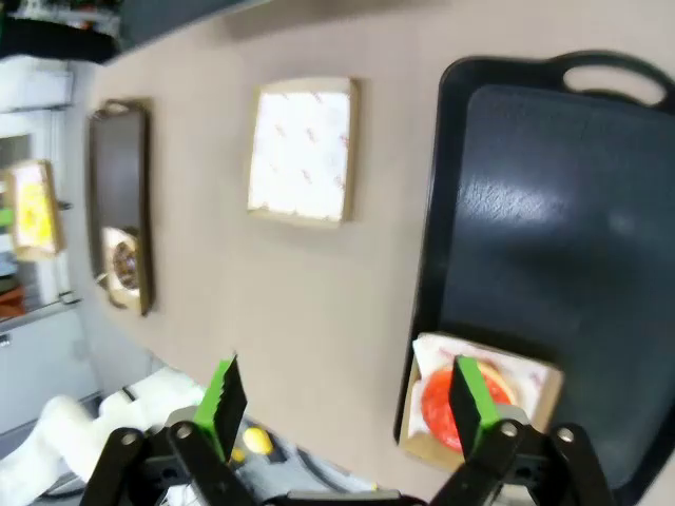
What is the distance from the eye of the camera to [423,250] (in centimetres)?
31.8

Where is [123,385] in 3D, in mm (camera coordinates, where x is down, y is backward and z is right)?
(1142, -3018, -2022)

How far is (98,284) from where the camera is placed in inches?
29.82

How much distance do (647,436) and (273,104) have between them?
522 mm

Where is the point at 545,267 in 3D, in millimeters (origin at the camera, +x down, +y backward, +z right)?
(4, -286, 168)

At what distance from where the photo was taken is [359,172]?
0.37 metres

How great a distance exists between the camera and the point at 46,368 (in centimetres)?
308.2

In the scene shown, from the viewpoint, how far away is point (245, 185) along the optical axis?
444 millimetres

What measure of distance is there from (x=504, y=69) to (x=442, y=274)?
0.18 metres

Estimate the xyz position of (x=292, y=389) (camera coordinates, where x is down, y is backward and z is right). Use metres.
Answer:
(0.169, -0.484, -0.066)

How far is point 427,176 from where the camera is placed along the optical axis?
1.076ft

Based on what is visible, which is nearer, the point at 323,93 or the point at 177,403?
the point at 323,93

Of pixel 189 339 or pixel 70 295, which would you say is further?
pixel 70 295

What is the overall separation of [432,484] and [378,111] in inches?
16.40

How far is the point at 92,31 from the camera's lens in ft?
5.80

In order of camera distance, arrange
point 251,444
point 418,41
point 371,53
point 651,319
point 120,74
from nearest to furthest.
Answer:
point 651,319, point 418,41, point 371,53, point 120,74, point 251,444

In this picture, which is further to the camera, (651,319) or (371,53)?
(371,53)

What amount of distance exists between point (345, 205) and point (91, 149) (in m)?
0.67

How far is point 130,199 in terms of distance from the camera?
0.62 m

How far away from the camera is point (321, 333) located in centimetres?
43.5

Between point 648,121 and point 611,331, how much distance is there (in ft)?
0.57

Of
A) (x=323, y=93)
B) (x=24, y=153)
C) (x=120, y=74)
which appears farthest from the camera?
(x=24, y=153)

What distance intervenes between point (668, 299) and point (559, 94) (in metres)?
0.19
